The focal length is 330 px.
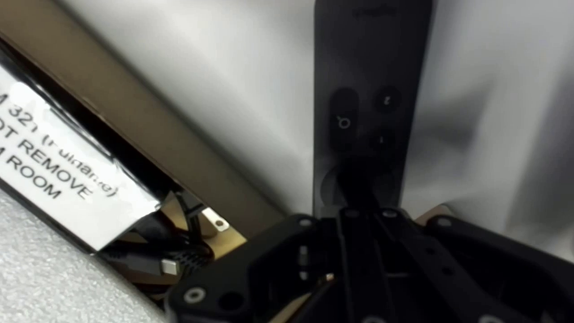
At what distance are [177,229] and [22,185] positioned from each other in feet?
0.208

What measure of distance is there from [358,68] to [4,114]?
134 millimetres

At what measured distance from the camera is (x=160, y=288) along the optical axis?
174 millimetres

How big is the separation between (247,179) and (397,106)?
0.083m

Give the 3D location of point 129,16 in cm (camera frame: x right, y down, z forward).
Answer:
(-6.4, -5.9, 13.5)

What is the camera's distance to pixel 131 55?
0.468ft

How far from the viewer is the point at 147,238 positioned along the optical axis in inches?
6.12

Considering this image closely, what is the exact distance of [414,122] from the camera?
0.159 metres

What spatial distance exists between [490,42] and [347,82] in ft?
0.204

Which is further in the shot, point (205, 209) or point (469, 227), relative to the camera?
point (205, 209)

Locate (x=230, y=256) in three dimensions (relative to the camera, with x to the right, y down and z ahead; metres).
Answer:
(-0.017, 0.029, 0.101)

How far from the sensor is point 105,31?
0.452 ft

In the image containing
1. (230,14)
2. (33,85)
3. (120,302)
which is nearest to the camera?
(33,85)

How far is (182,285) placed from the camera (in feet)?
0.293

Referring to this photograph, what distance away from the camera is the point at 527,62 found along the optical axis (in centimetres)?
14.4

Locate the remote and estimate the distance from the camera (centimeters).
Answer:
(370, 49), 13.8 centimeters

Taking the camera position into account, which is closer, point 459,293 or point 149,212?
point 459,293

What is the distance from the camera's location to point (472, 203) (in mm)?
186
